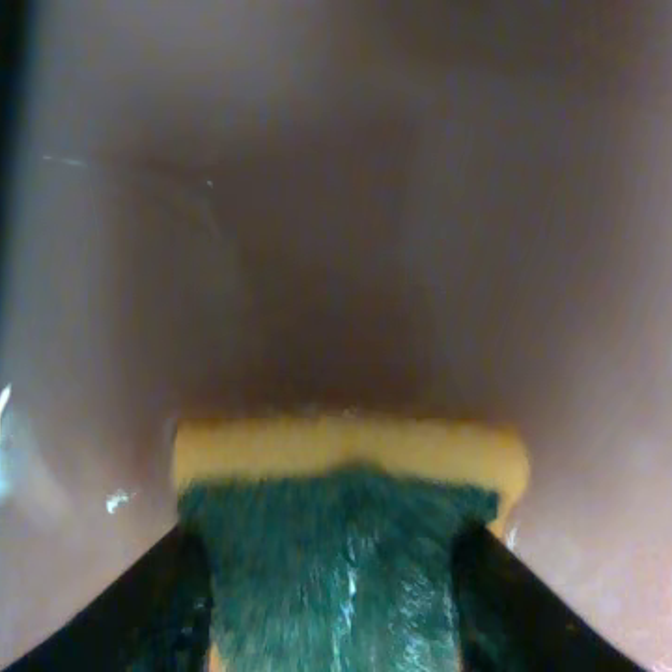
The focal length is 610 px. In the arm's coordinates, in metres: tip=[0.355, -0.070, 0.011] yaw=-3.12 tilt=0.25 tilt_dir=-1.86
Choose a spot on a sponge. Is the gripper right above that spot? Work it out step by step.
Sponge: pixel (346, 450)
Spot straight below the gripper: (323, 551)
Gap right in the image ≈ 0.002 m
Gap up in the image ≈ 0.019 m
Image right, in the arm's axes = (cos(yaw), sin(yaw)) = (cos(-3.12), sin(-3.12)) = (-1.000, -0.022)
Image up, in the arm's axes = (-sin(yaw), cos(yaw)) = (0.022, -1.000)
Move = gap right * image right + gap up * image up = 0.002 * (-1.000, -0.022) + 0.019 * (0.022, -1.000) = (-0.002, -0.019) m
Goal = tip + move = (0.355, -0.070) + (-0.002, -0.019) = (0.353, -0.089) m
Distance to move = sqrt((-0.002)^2 + (-0.019)^2) = 0.019 m
Lined up (within 0.02 m)? 0.019 < 0.02, so yes
